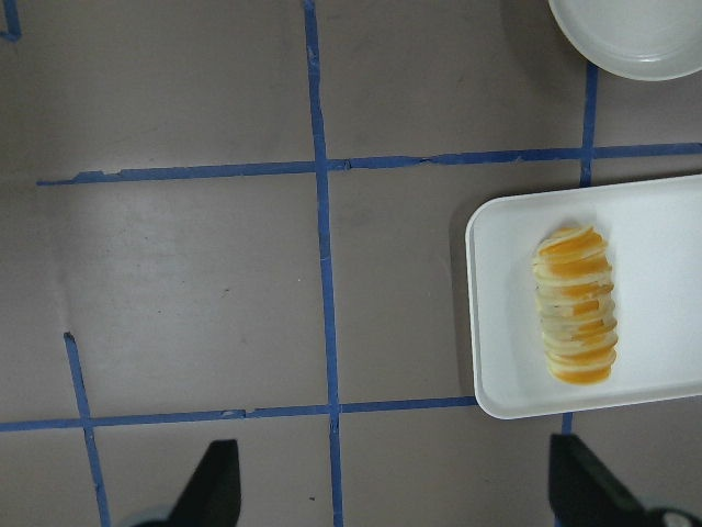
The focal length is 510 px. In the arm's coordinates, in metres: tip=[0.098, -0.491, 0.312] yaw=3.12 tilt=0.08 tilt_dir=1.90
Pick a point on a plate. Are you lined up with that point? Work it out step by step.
Plate: at (649, 220)
Where the gripper would land: (356, 261)
Gap right in the picture ≈ 0.270 m
Gap up in the picture ≈ 0.033 m
Picture right, in the arm's axes = (cos(yaw), sin(yaw)) = (cos(3.12), sin(3.12)) = (-1.000, 0.022)
Picture up, in the arm's axes = (-sin(yaw), cos(yaw)) = (-0.022, -1.000)
Move = gap right × picture right + gap up × picture up = 0.270 × (-1.000, 0.022) + 0.033 × (-0.022, -1.000) = (-0.271, -0.027) m
New position = tip + move = (0.098, -0.491) + (-0.271, -0.027) = (-0.173, -0.518) m
Distance to move = √((-0.271)² + (-0.027)²) = 0.272 m
Lined up (within 0.02 m)? 0.272 ≥ 0.02, so no
